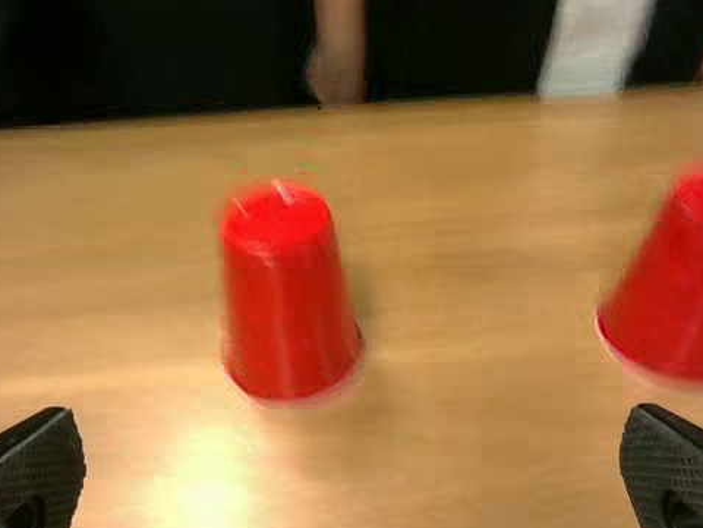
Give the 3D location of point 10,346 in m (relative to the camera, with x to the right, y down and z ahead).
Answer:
(-0.239, 0.058, 0.399)

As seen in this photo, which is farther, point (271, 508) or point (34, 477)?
point (271, 508)

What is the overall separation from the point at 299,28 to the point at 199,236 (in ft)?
0.982

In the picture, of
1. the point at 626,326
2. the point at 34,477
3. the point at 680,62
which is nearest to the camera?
the point at 34,477

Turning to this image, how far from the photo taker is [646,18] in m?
0.634

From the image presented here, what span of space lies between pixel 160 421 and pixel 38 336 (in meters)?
0.126

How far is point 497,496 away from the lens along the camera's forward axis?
312 mm

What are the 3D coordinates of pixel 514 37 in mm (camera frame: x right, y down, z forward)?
(185, -257, 641)

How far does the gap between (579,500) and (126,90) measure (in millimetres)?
631

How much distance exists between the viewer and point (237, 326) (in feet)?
1.106

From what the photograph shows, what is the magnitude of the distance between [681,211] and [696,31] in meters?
0.460

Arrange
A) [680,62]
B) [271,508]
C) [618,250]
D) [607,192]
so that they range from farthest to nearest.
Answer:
[680,62] > [607,192] > [618,250] > [271,508]

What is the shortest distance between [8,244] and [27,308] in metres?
0.091

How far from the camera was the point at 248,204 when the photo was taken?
12.73 inches

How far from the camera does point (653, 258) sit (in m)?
0.346

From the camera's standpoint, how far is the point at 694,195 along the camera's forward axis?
1.060ft

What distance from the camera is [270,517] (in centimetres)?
30.8

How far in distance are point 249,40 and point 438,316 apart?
1.370ft

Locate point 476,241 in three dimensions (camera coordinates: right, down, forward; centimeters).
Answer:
(10.2, -1.9, 46.9)

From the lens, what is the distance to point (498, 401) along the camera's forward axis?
0.356 m

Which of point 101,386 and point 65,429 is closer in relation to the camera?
point 65,429

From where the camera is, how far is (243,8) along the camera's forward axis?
0.623 m
